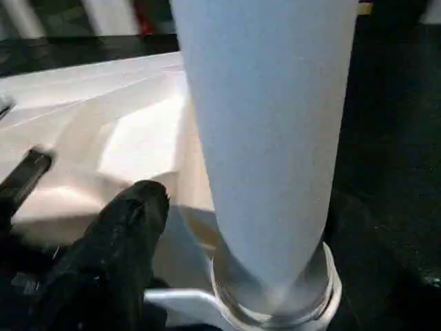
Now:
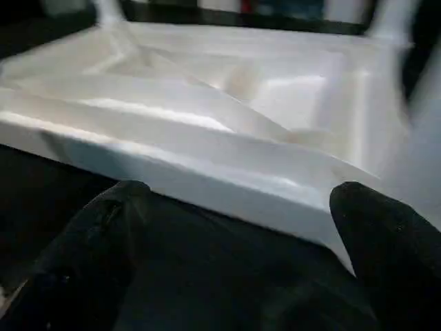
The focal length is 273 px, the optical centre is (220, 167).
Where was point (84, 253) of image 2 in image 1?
on the gripper
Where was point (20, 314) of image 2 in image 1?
on the gripper
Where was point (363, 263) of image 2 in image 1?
on the gripper
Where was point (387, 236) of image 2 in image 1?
on the gripper
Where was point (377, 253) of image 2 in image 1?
on the gripper
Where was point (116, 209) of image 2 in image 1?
on the gripper
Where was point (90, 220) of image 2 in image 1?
on the gripper
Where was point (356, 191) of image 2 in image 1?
on the gripper
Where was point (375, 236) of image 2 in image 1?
on the gripper
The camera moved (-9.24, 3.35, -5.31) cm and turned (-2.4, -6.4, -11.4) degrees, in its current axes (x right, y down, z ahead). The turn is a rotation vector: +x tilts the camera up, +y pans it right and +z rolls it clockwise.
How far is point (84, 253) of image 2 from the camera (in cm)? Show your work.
Match in image 1: it moves with the camera, so can't triangulate
Depth ≈ 6.3 cm
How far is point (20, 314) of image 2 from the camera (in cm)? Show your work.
Match in image 1: it moves with the camera, so can't triangulate
Depth ≈ 5.0 cm
